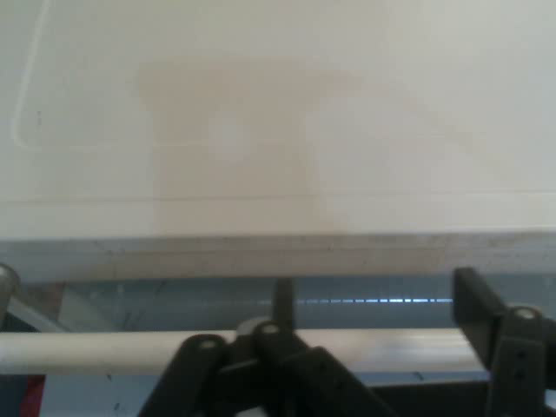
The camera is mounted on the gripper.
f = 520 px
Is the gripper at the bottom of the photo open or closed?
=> It looks open
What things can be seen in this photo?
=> A pale flat panel with a faint brownish patch, a light-coloured horizontal bar, and a black gripper.
does point column 479, row 138 sit further than 20 cm away from the lens
=> Yes
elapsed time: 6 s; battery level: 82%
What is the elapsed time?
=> 6 s
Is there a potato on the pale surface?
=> No, there is no potato on it.
